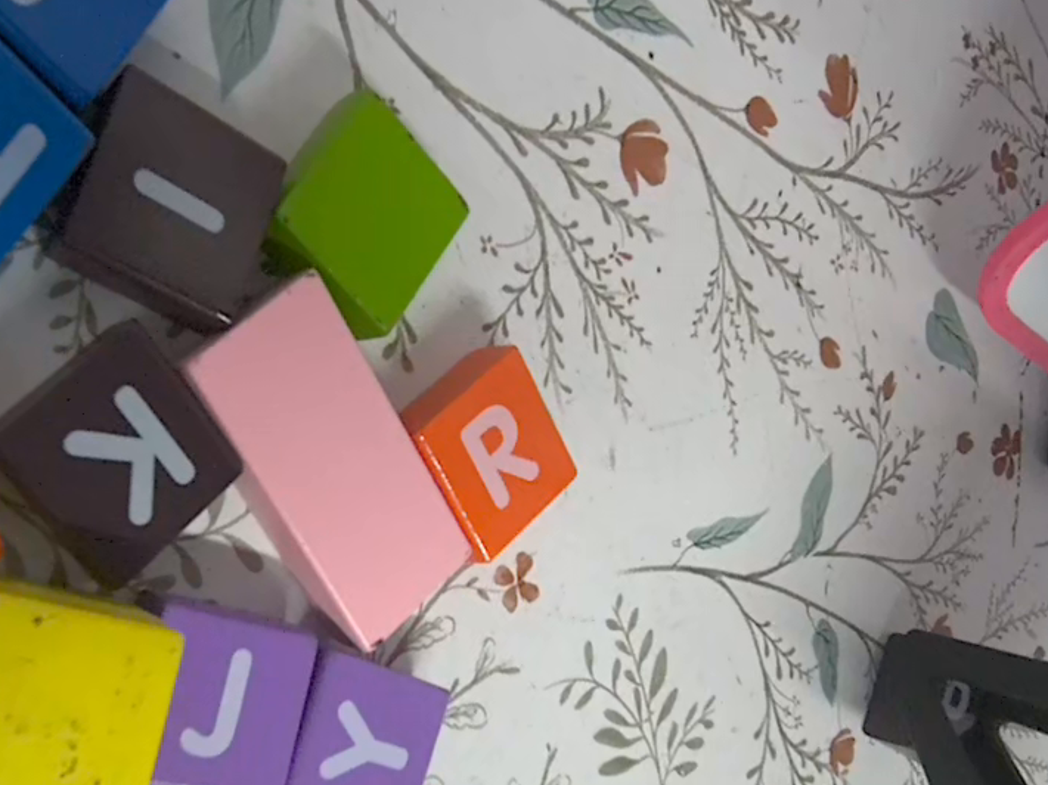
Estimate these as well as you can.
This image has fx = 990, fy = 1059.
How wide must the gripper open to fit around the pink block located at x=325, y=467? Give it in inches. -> The pink block located at x=325, y=467: about 1.2 inches.
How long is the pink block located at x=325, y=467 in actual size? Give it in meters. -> Looks like 0.059 meters.
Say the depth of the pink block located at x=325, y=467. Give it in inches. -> I'd estimate 6.9 inches.
